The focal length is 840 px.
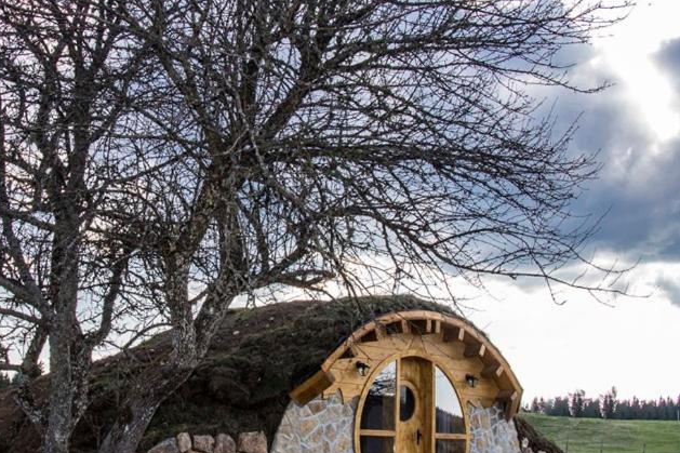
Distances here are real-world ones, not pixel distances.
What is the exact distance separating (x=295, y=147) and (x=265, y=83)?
1.88 feet

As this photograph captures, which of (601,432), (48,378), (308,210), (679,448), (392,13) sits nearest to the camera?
(308,210)

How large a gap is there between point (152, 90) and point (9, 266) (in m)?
2.78

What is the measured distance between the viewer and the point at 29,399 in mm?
8873

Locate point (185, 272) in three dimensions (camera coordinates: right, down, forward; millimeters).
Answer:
(-1329, 399, 7102)

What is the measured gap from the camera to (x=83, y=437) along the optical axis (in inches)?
482

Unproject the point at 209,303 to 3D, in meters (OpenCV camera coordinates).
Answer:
(-1.18, 0.69, 7.46)

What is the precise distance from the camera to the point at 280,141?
263 inches

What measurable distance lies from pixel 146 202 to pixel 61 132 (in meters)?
0.85

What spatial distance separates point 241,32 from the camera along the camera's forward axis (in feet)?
21.2

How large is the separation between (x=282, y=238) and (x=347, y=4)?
2134 mm

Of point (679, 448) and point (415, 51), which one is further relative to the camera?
point (679, 448)

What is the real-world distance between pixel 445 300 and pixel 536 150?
5.42 feet

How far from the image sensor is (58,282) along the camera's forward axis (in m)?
8.18

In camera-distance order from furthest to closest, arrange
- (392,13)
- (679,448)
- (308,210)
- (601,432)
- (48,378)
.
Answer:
(601,432) → (679,448) → (48,378) → (392,13) → (308,210)

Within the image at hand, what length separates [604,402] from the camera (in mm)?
70241

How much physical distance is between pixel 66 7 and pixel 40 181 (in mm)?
1485

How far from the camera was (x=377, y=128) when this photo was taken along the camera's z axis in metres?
7.15

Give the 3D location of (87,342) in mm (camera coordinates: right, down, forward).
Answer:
(-2494, 1142, 8047)

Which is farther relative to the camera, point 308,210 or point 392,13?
point 392,13

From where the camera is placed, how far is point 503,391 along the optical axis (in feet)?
51.2

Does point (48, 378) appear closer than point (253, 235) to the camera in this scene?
No

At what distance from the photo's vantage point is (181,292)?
7098mm
